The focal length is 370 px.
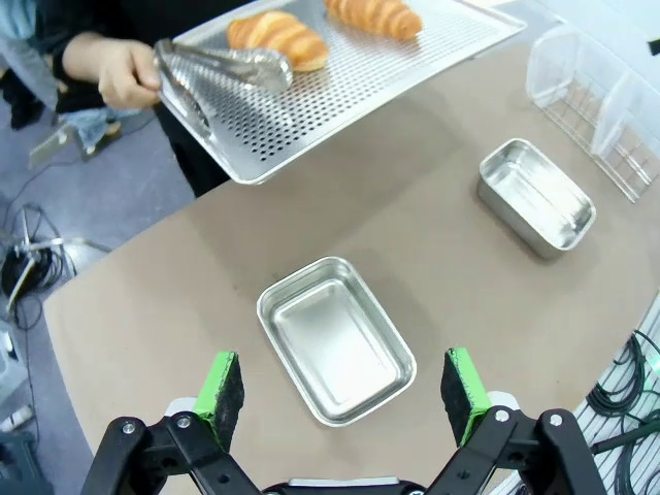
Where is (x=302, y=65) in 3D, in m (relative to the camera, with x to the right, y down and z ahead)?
(-0.026, -0.176, 0.322)

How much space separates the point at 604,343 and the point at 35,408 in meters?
1.96

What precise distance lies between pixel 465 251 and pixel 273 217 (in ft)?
0.92

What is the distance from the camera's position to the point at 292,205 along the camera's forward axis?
0.55m

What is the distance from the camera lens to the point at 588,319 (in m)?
0.46

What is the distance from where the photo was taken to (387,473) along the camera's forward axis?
392 millimetres

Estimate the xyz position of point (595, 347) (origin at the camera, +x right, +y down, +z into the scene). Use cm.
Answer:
(38.8, 13.7, 43.8)

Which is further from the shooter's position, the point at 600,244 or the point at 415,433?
the point at 600,244

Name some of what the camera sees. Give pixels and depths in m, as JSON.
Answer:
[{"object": "croissants", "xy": [279, 35], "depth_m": 0.307}]

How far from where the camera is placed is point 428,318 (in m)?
0.47

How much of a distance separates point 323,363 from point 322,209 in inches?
8.67

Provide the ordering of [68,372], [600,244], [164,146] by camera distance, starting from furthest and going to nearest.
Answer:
[164,146] > [600,244] > [68,372]

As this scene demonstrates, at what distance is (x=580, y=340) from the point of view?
44.4 cm

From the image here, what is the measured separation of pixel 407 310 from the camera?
0.47 m

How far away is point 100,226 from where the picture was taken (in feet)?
5.07

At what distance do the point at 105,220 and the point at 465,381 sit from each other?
1.84 m

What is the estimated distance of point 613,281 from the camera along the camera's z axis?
0.48 metres

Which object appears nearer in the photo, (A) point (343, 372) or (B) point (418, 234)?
(A) point (343, 372)
